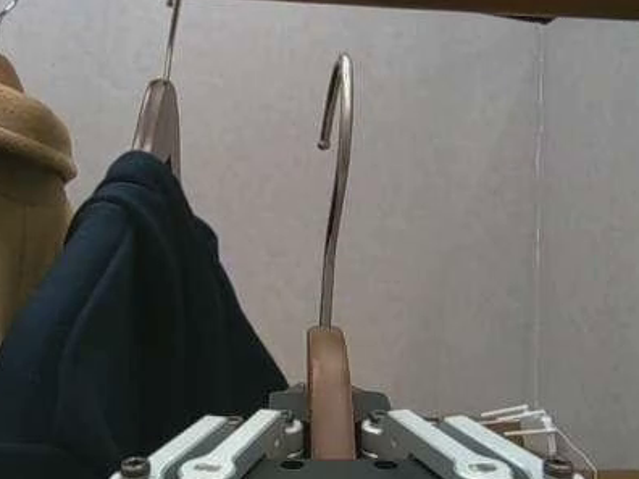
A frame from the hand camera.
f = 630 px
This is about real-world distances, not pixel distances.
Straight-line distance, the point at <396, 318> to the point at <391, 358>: 0.14 meters.
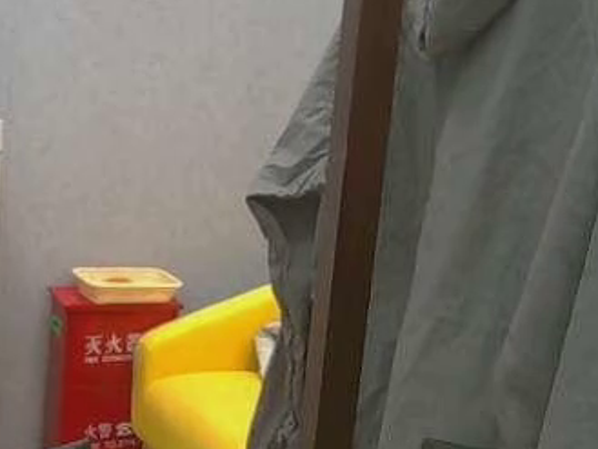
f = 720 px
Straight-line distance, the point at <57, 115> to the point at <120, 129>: 0.19 meters.
